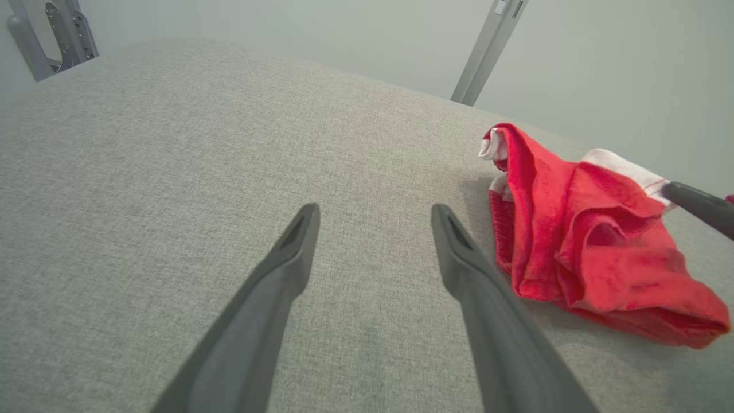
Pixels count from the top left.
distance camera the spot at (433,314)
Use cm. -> 16.1 centimeters
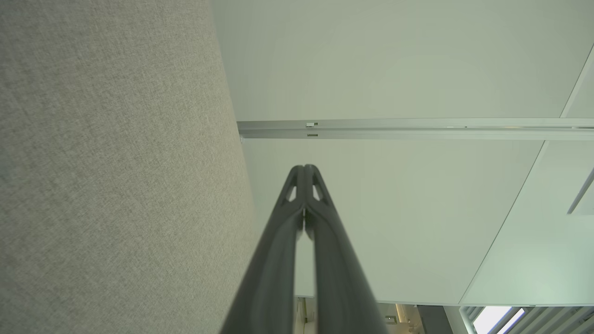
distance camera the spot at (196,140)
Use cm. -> 24.3 centimeters
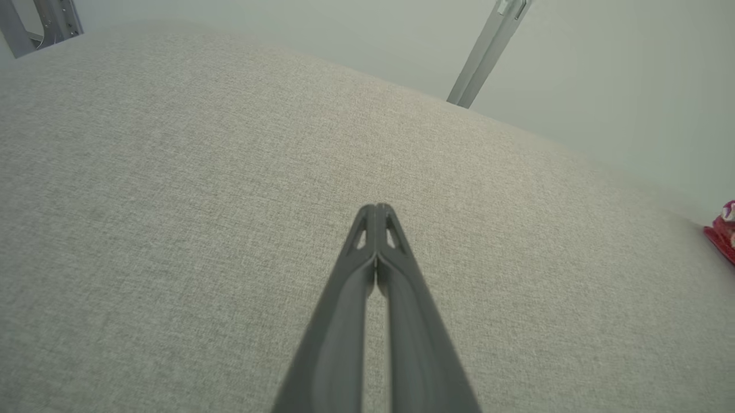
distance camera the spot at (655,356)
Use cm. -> 18.6 centimeters
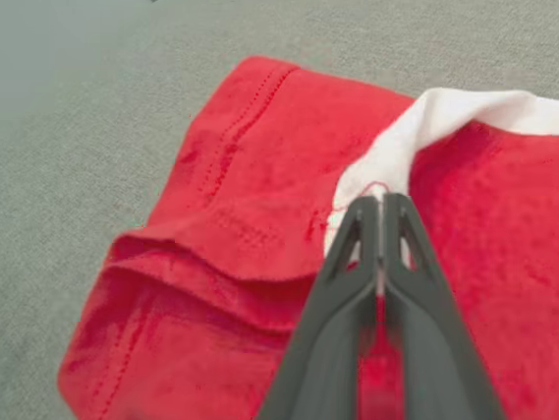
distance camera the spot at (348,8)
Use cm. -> 33.1 centimeters
